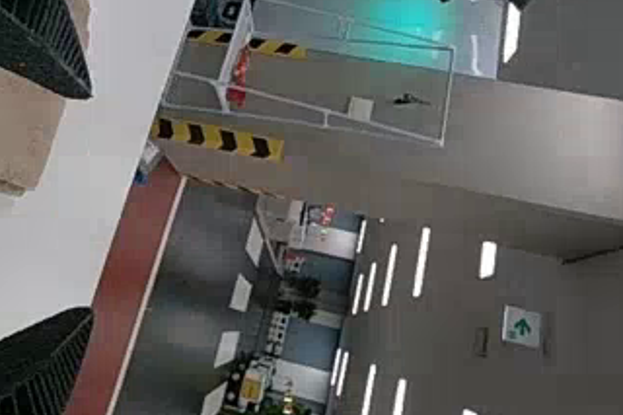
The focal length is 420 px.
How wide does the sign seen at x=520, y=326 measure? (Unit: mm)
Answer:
For the sign seen at x=520, y=326, the width is 237 millimeters.
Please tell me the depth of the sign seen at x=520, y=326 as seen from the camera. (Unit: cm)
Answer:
The sign seen at x=520, y=326 sits 278.9 centimeters from the camera.
